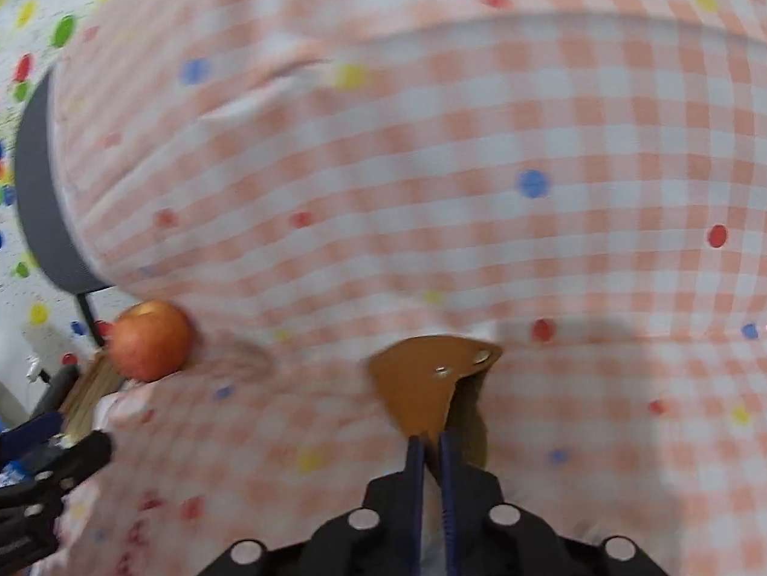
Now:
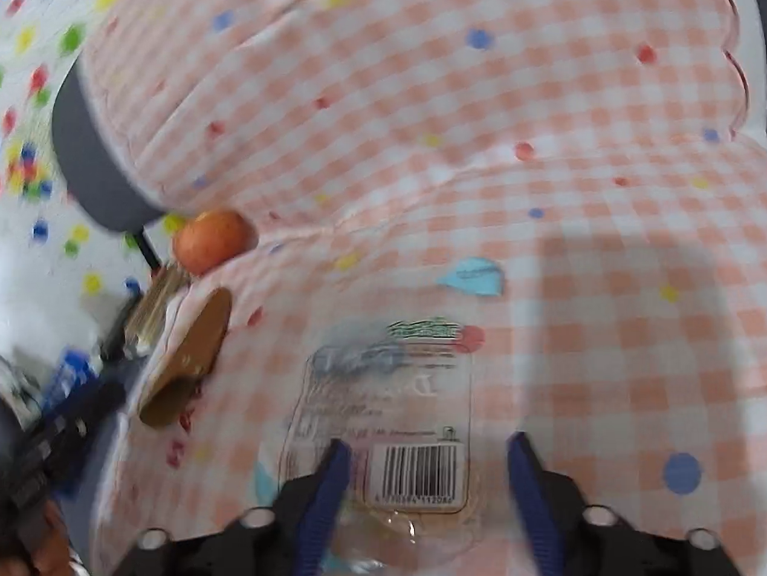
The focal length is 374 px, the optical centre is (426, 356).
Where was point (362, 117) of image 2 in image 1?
[351, 249]
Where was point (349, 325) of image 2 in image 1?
out of view
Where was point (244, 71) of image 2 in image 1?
[208, 152]
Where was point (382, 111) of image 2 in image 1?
[379, 247]
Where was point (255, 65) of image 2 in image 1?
[224, 147]
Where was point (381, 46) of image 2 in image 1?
[397, 160]
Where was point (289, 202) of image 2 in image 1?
[244, 327]
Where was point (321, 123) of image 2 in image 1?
[296, 246]
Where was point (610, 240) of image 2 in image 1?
[641, 512]
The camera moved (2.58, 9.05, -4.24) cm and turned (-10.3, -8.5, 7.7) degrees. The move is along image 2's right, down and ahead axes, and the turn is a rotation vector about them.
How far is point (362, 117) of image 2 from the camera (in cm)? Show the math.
Match in image 1: (351, 249)
Lens distortion: too large to triangulate
Depth by eye ≈ 24.5 cm
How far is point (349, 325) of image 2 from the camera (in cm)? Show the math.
Match in image 1: out of view, so can't triangulate
Depth by eye ≈ 19.0 cm
